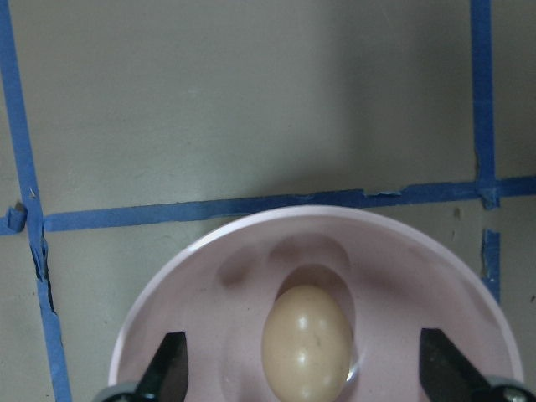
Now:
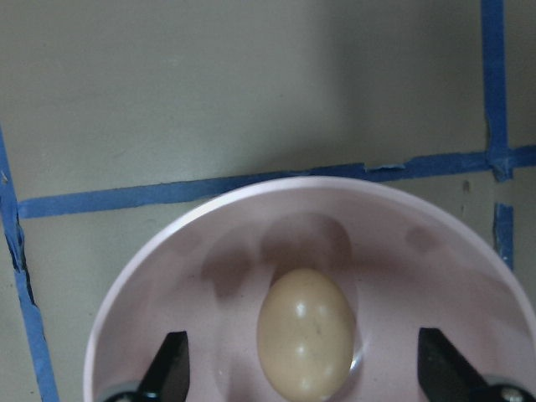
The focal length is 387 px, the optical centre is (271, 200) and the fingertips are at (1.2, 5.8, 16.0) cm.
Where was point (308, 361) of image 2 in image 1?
[309, 370]
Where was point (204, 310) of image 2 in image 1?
[214, 321]
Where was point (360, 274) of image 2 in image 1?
[358, 291]
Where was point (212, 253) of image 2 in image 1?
[222, 269]
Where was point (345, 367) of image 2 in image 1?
[342, 378]
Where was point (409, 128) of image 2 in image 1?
[405, 159]
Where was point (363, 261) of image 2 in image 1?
[362, 279]
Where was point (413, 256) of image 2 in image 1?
[407, 277]
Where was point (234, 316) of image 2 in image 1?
[240, 328]
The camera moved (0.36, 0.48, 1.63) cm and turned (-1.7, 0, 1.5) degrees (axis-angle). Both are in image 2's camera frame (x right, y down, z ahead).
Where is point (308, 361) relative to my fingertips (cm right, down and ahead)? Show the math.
Same point in image 1: (309, 370)
Lens distortion: small
With the camera's turn undone = (309, 370) rotated by (1.7, 0, -1.5) degrees = (313, 355)
Disparity in y = 355 - 361 = -6 px, too small to triangulate
Depth by eye ≈ 15.7 cm
Right of the camera = (x - centre x) * depth / focal length = (308 - 271) * 15.7 / 387 = 1.5 cm
Down from the camera = (y - centre y) * depth / focal length = (361 - 200) * 15.7 / 387 = 6.5 cm
From the fingertips = (right, down, depth) - fingertips = (1.5, 6.5, 15.7) - (1.2, 5.8, 16.0) = (0.3, 0.7, -0.3) cm
Between the fingers? yes
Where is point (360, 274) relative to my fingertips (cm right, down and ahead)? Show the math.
Same point in image 1: (358, 291)
Lens distortion: small
With the camera's turn undone = (358, 291) rotated by (1.7, 0, -1.5) degrees = (360, 277)
Disparity in y = 277 - 274 = 3 px, too small to triangulate
Depth by eye ≈ 18.1 cm
Right of the camera = (x - centre x) * depth / focal length = (360 - 271) * 18.1 / 387 = 4.2 cm
Down from the camera = (y - centre y) * depth / focal length = (274 - 200) * 18.1 / 387 = 3.5 cm
From the fingertips = (right, down, depth) - fingertips = (4.2, 3.5, 18.1) - (1.2, 5.8, 16.0) = (3.0, -2.3, 2.1) cm
Between the fingers? no
